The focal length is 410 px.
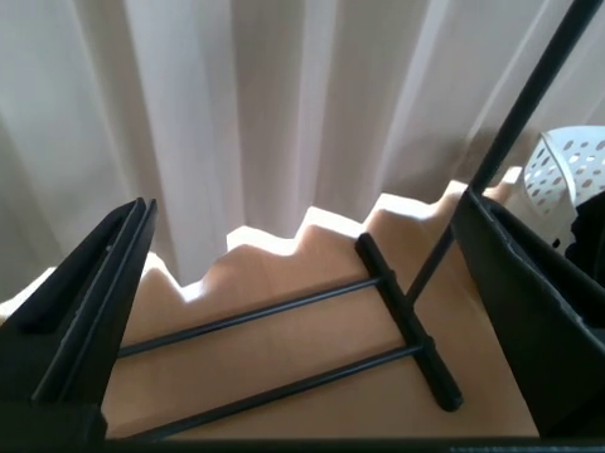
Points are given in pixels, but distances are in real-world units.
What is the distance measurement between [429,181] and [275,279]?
1.471 feet

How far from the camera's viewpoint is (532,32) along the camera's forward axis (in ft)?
2.462

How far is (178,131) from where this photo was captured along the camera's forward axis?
22.67 inches

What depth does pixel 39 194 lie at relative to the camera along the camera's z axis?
2.030ft

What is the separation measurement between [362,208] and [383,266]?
143mm

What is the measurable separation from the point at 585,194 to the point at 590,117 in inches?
9.73

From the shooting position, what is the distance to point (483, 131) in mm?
965

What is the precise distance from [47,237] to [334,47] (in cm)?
61.4

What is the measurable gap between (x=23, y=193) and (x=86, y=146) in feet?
0.442

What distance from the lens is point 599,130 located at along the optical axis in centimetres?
85.3

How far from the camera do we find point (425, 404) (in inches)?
31.24

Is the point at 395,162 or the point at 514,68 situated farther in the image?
the point at 395,162

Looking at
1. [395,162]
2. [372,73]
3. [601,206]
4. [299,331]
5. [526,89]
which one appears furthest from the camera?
[395,162]

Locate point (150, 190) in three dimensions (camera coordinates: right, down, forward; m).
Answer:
(-0.250, -0.060, 0.669)

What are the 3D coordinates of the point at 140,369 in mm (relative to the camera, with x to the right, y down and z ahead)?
(-315, 278, 785)

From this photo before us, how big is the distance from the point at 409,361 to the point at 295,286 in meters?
0.282

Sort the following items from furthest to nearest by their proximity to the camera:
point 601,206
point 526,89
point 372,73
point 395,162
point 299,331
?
1. point 395,162
2. point 299,331
3. point 372,73
4. point 601,206
5. point 526,89

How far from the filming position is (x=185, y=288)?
0.906 m

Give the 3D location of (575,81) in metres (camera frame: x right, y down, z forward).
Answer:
(0.588, -0.315, 0.931)

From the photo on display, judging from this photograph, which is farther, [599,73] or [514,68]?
[599,73]

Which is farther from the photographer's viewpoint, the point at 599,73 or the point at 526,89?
the point at 599,73

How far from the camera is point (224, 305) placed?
88.9 cm

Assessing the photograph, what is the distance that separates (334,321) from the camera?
0.888 metres
